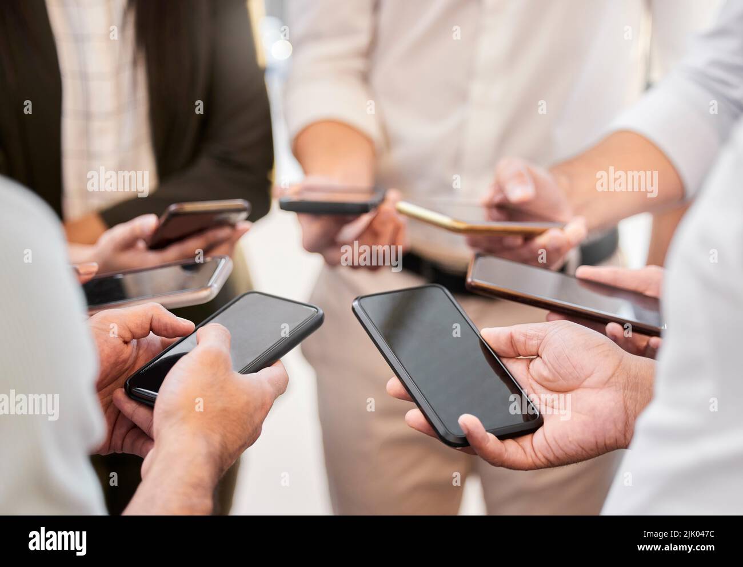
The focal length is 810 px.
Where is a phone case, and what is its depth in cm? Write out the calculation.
Position in the image: (549, 304)
Opposite edges: (466, 279), (660, 334)
Span in pixels = √((660 - 466)² + (334 - 279)²) = 202 px
True span ≈ 14.2 cm
Depth = focal length · true span / span in pixels = 810 · 14.2 / 202 = 56.9 cm
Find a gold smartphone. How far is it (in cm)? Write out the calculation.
Position in the image: (473, 219)
Opposite edges: (396, 205), (561, 228)
Span in pixels = √((561 - 396)² + (228 - 205)²) = 167 px
True span ≈ 13.2 cm
Depth = focal length · true span / span in pixels = 810 · 13.2 / 167 = 64.0 cm
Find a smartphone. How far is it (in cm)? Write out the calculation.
Position in the image: (564, 294)
Opposite edges: (467, 270), (662, 317)
Span in pixels = √((662 - 467)² + (317 - 270)²) = 201 px
True span ≈ 14.3 cm
Depth = focal length · true span / span in pixels = 810 · 14.3 / 201 = 57.6 cm
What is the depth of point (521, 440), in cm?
48.6
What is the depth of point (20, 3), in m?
0.658
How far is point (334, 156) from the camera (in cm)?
75.4
